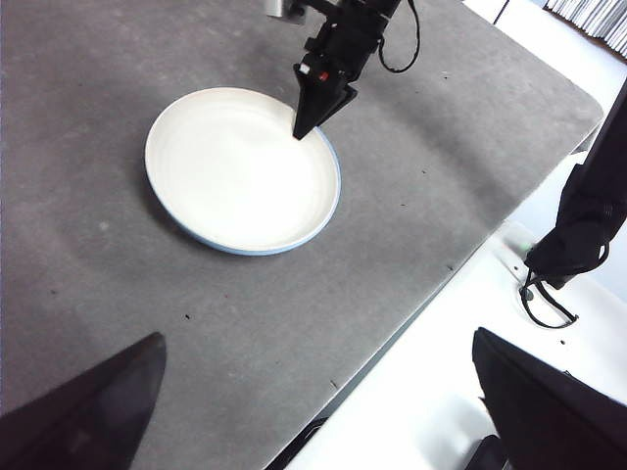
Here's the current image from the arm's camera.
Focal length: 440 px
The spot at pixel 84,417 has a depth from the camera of 87 millimeters.
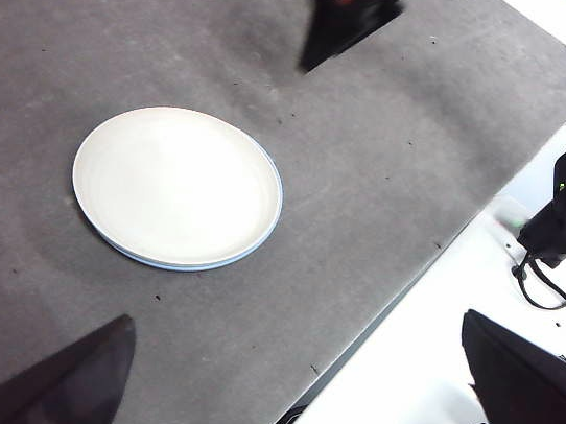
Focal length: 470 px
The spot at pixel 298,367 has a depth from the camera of 437 millimeters.
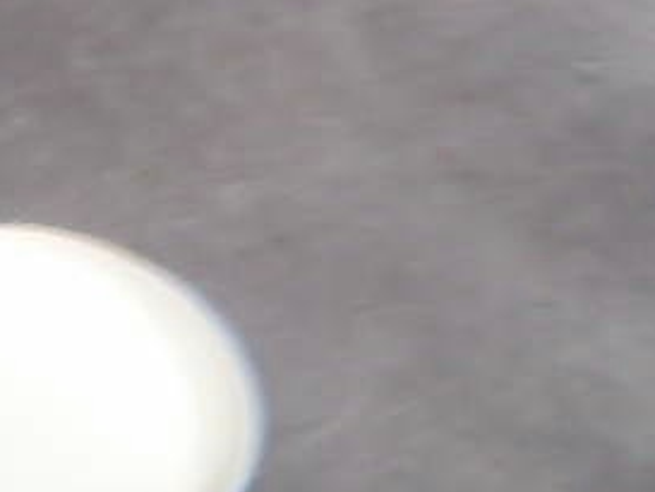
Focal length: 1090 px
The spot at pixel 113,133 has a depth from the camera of 667 millimeters.
